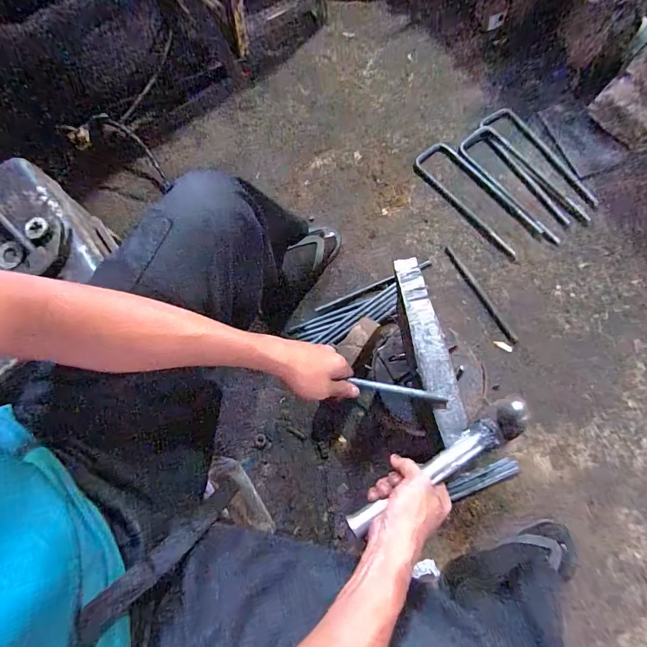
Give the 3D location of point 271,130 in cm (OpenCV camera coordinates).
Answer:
(-14.2, -52.9, 106.0)

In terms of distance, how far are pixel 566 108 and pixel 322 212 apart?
0.69 m

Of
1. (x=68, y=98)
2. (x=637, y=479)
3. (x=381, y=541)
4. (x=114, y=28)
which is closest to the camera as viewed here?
(x=381, y=541)

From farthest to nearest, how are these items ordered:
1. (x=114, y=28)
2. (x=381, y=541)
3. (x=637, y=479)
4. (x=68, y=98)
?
(x=68, y=98)
(x=114, y=28)
(x=637, y=479)
(x=381, y=541)

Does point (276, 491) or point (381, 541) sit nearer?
point (381, 541)

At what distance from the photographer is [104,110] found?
1078 mm

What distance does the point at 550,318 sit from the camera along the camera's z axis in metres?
0.90

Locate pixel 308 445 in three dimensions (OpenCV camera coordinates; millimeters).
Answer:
(-33, 269, 856)

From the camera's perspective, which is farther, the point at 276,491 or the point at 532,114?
the point at 532,114

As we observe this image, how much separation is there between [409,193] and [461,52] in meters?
0.48

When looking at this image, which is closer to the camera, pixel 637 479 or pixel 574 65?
pixel 637 479

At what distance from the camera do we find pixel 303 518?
79.9 cm

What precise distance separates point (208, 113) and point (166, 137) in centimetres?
13.8

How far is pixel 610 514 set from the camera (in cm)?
78.4

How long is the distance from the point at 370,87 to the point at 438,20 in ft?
0.97

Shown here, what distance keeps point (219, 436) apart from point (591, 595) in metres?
0.79

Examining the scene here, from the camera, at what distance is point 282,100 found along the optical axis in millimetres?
1083

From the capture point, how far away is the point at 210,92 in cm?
110.1

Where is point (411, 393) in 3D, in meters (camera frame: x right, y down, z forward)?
(0.116, 0.092, 0.510)

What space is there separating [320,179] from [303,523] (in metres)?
0.83

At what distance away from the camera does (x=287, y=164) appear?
3.421 feet

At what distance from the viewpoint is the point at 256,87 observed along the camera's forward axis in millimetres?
1096

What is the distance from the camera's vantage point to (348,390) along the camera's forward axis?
19.91 inches
